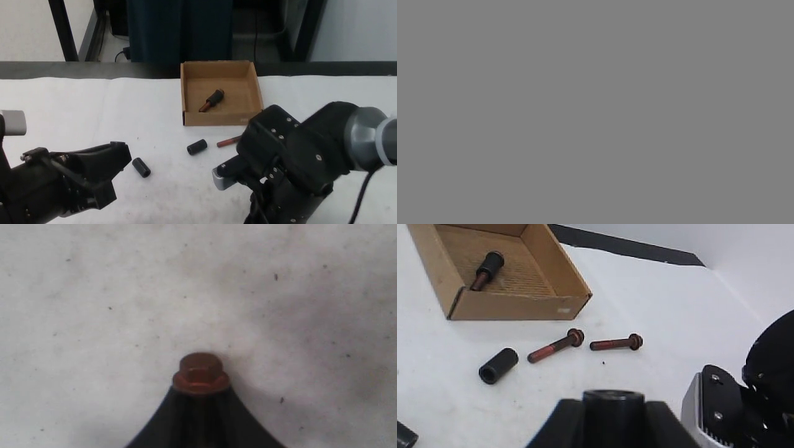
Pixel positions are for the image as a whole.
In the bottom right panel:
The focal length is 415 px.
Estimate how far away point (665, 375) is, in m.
0.50
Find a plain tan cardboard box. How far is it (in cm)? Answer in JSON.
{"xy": [518, 306], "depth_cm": 40.7}
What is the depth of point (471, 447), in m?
0.30
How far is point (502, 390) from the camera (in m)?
0.35
